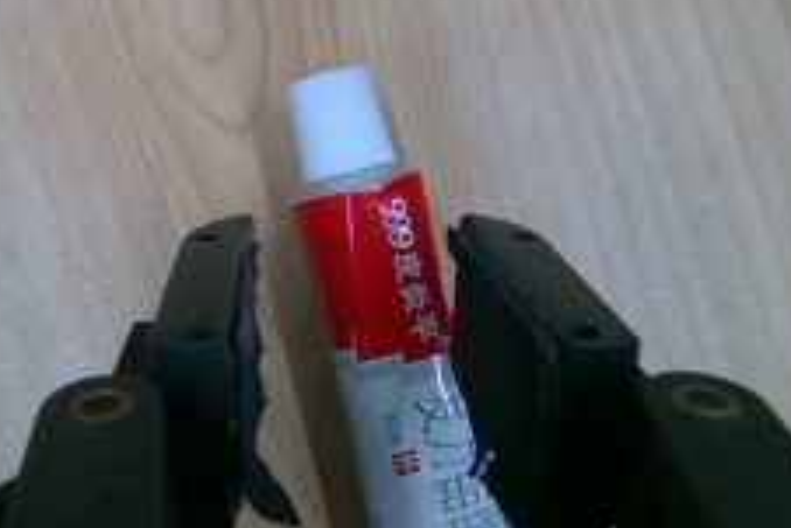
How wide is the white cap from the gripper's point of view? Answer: roughly 14 millimeters
